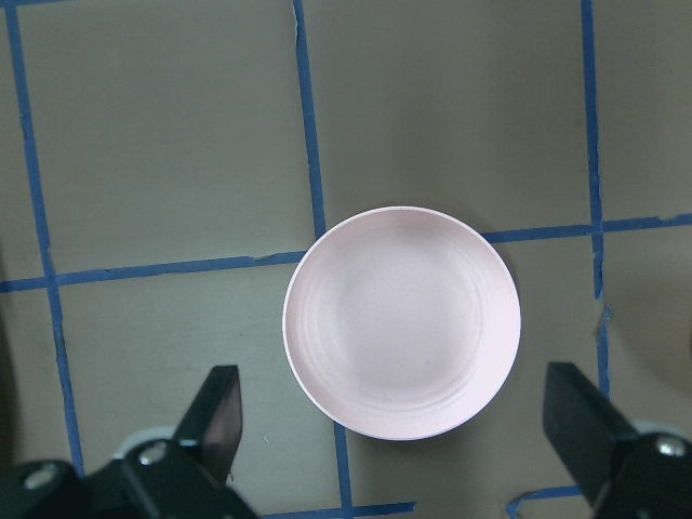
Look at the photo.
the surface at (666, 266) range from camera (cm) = 45
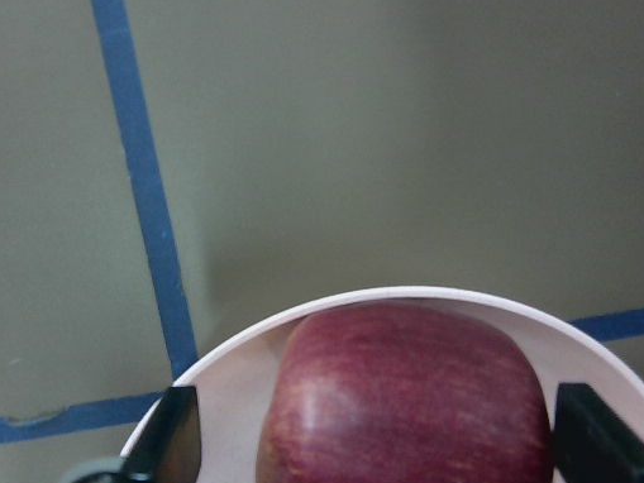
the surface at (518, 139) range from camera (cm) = 19
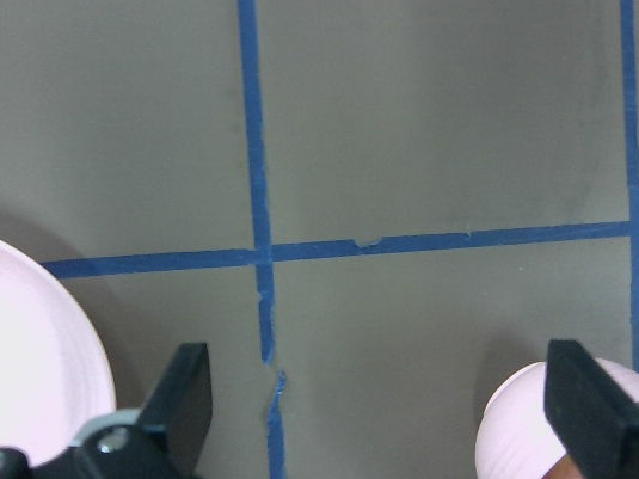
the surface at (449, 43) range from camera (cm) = 33
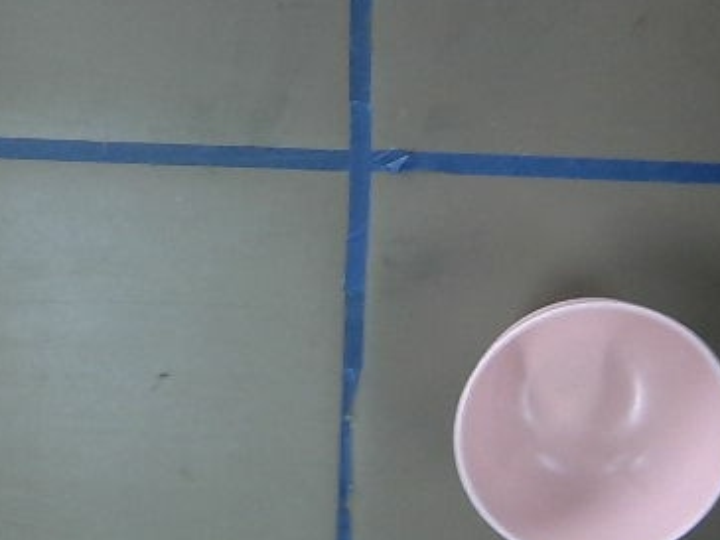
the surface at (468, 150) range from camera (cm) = 41
